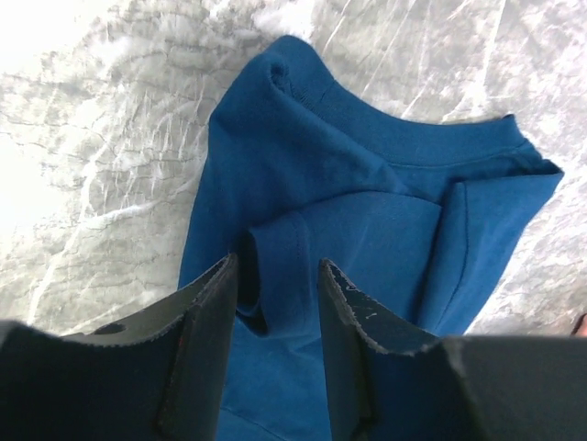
- The spot at (527, 216) is how far from the camera?
- 22.4 centimetres
- From where this photo was taken, how far away is the spot at (291, 44)?
- 14.4 centimetres
- How far away from the viewer does the spot at (325, 237) sit?
- 17.0 centimetres
